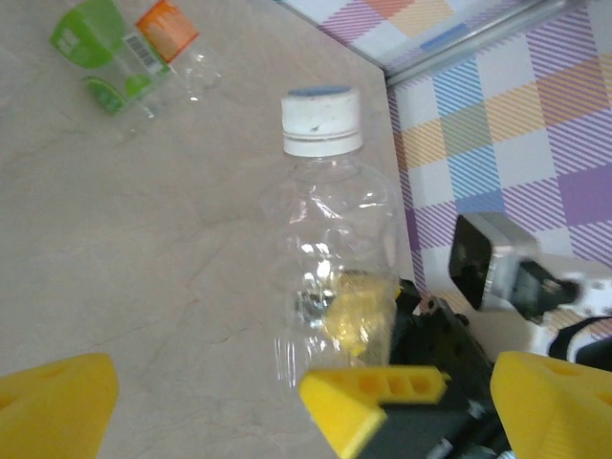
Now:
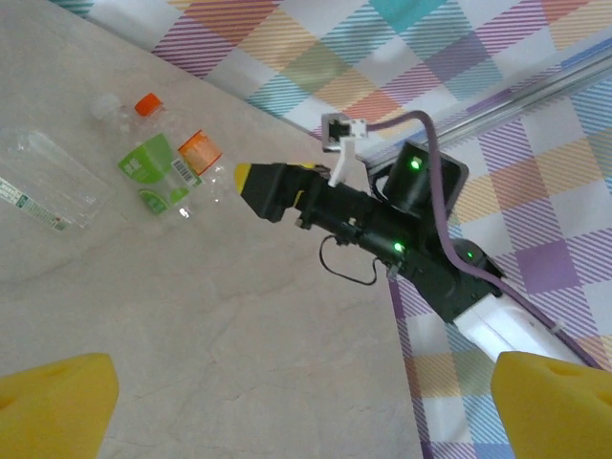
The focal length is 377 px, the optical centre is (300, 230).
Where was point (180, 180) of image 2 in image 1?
[137, 64]
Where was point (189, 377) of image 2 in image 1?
[164, 318]
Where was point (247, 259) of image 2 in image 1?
[237, 178]
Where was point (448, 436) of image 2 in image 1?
hidden
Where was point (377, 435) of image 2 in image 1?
hidden
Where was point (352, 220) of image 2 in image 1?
moved
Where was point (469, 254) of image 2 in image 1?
moved
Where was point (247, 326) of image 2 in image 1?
[237, 258]
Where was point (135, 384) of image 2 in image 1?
[91, 329]
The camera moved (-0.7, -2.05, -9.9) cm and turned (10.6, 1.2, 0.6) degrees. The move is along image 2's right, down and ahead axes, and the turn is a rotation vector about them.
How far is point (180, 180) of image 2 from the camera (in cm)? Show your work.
In image 1: (137, 64)
Lens distortion: small
Without the rotation = (137, 64) rotated by (-10.6, -1.2, -0.6) degrees = (136, 142)
Disparity in x = 136 − 180 = -44 px
Pixels from centre = 136 − 300 = -164 px
Depth = (focal length × move right − pixels from centre × move ahead) / disparity = (377 × (-0.7) − (-164) × (-9.9)) / (-44) = (-263.9 − 1623.6) / (-44) = -1887.5 / (-44) = 42.9 cm
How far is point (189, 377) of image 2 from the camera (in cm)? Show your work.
In image 1: (164, 318)
Lens distortion: small
Without the rotation = (164, 318) rotated by (-10.6, -1.2, -0.6) degrees = (147, 398)
Disparity in x = 147 − 189 = -42 px
Pixels from centre = 147 − 300 = -153 px
Depth = (focal length × move right − pixels from centre × move ahead) / disparity = (377 × (-0.7) − (-153) × (-9.9)) / (-42) = (-263.9 − 1514.7) / (-42) = -1778.6 / (-42) = 42.3 cm
